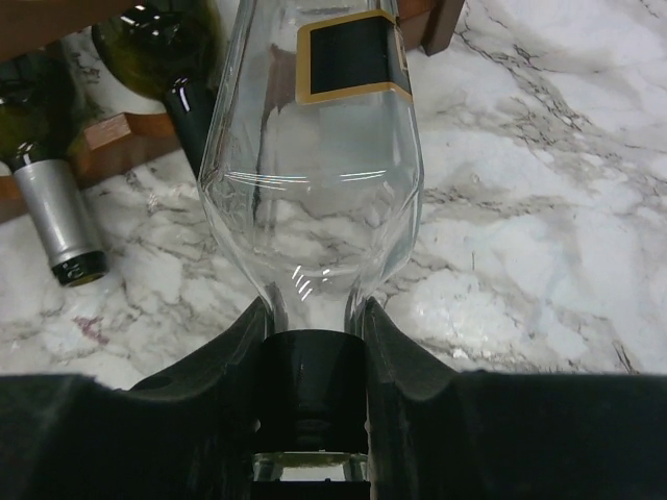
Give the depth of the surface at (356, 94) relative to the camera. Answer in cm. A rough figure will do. Approx. 12cm.
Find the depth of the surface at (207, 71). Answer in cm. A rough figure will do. Approx. 24cm.
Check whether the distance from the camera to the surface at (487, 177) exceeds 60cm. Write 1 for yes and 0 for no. 0
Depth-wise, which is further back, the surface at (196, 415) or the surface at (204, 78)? The surface at (204, 78).
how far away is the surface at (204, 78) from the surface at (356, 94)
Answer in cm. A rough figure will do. Approx. 15cm.
